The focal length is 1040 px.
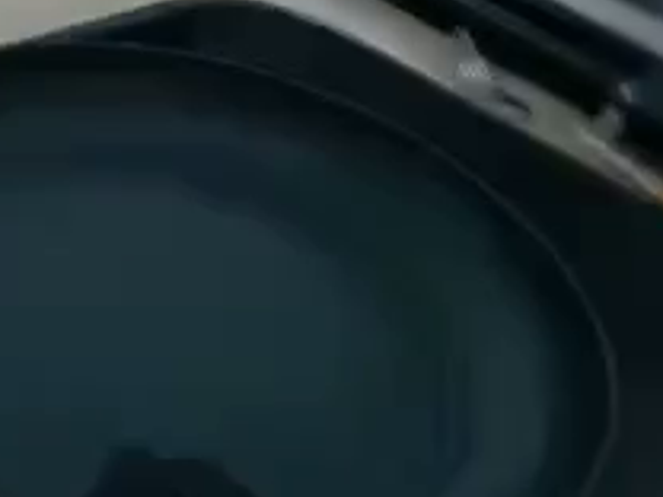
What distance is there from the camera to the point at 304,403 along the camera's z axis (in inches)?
12.84

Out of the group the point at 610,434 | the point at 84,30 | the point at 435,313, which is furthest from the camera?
the point at 84,30

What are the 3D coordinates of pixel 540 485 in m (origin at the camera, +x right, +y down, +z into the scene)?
(0.057, 0.068, 0.312)

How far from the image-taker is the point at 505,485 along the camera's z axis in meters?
0.32

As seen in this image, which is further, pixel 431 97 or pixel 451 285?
pixel 431 97

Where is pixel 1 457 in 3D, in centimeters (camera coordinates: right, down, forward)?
(-8.7, 5.6, 26.3)

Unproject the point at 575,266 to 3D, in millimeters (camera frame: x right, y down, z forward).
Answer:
(95, 8, 458)

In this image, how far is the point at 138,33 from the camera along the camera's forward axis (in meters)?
0.47

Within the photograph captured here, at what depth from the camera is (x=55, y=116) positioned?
386mm

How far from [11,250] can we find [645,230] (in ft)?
0.87

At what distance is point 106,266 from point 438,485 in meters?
0.13

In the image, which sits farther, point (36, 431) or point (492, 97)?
point (492, 97)

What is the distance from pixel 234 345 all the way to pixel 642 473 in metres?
0.14

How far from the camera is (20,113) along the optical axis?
37.7cm

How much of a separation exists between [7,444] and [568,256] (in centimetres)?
27.0

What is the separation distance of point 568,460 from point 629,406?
0.09 metres

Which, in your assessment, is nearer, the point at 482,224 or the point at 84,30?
the point at 482,224

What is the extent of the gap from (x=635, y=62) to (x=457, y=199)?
267 mm

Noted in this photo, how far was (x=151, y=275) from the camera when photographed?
1.151 feet

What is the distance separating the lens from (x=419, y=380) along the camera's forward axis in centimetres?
35.3

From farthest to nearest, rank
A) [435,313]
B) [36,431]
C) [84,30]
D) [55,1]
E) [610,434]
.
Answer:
[55,1] > [84,30] > [435,313] > [610,434] > [36,431]

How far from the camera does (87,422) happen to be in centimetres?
28.6

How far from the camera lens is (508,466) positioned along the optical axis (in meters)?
0.32
